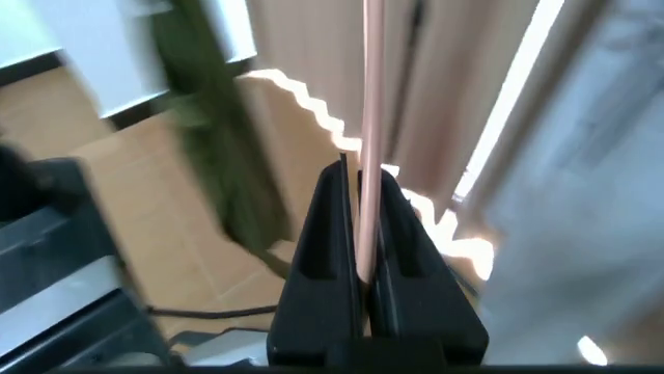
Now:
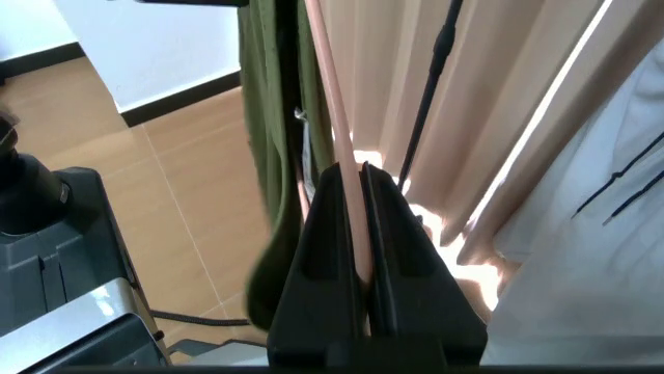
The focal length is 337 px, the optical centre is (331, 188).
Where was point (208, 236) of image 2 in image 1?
[201, 232]
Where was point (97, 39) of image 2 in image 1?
[79, 46]
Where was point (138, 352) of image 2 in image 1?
[128, 327]
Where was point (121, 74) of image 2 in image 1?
[103, 78]
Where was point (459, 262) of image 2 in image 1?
[452, 240]
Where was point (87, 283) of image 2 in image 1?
[75, 263]
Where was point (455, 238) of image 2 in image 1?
[443, 215]
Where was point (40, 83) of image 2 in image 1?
[22, 94]
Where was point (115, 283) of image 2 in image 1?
[104, 260]
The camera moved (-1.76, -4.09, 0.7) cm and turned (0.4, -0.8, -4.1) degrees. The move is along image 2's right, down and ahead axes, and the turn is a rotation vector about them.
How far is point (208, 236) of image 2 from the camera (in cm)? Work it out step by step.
Match in image 1: (201, 232)
Lens distortion: small
With the camera's turn undone = (201, 232) rotated by (-0.4, 0.8, 4.1) degrees = (203, 225)
Disparity in y = 225 − 236 = -11 px
Pixels from centre = 225 − 188 = 37 px
Depth = (focal length × move down − pixels from centre × move ahead) / disparity = (337 × (-4.09) − 37 × 0.7) / (-11) = (-1378.33 − 25.9) / (-11) = -1404.23 / (-11) = 127.7 cm
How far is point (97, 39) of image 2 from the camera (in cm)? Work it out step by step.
Match in image 1: (79, 46)
Lens distortion: small
With the camera's turn undone = (79, 46) rotated by (-0.4, 0.8, 4.1) degrees = (98, 33)
Disparity in y = 33 − 39 = -6 px, too small to triangulate
Depth by eye ≈ 136.3 cm
